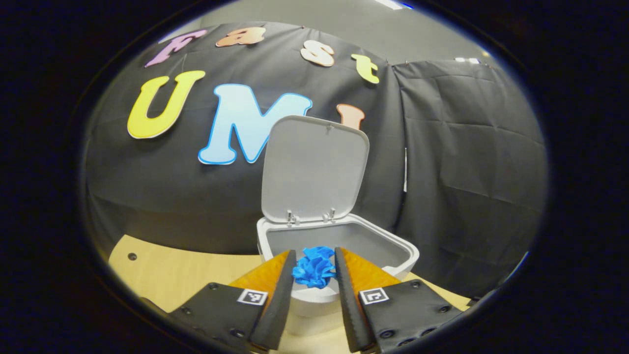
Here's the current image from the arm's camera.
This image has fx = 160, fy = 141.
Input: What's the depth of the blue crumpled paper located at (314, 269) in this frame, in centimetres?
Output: Its depth is about 11.1 cm.
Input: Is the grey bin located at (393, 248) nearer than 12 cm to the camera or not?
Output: No.
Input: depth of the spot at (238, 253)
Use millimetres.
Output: That's 534 mm.
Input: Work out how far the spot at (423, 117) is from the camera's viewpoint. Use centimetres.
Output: 78.1 cm or so.
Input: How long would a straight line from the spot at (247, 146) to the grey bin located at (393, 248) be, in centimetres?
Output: It's about 54.1 cm.
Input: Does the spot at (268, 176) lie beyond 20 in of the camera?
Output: No.
